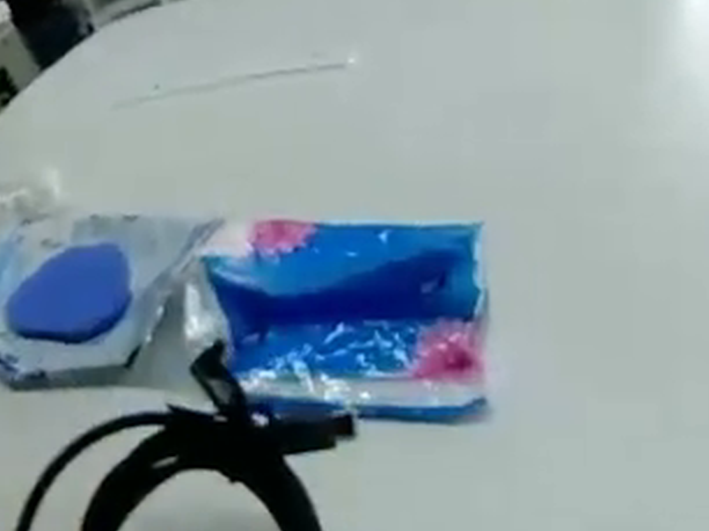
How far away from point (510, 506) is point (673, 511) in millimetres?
70

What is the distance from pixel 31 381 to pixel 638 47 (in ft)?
2.07

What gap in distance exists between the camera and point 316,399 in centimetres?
19.8

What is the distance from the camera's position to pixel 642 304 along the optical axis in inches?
8.35

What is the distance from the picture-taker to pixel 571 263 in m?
0.24

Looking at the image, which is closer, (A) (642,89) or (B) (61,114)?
(A) (642,89)

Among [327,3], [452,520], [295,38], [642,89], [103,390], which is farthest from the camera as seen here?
[327,3]

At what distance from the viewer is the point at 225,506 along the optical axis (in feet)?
0.57

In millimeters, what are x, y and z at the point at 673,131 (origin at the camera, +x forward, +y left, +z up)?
(316, -250, 120)

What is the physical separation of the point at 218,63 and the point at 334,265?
425 millimetres

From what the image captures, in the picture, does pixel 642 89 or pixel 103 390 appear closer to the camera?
pixel 103 390

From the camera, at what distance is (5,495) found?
0.19m

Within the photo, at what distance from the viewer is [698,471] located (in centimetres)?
15.1

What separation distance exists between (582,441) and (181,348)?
19.6 cm

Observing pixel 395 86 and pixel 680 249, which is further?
pixel 395 86

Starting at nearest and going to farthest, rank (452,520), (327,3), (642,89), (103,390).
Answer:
(452,520) < (103,390) < (642,89) < (327,3)

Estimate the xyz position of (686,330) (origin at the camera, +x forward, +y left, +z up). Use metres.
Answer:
(0.198, -0.164, -0.022)

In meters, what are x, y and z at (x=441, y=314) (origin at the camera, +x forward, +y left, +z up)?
(0.212, -0.039, -0.021)

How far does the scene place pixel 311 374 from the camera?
205 millimetres

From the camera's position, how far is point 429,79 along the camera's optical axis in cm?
40.1

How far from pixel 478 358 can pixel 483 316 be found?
0.03 m

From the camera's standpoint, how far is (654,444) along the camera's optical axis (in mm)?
164

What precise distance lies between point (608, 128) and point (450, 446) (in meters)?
0.27
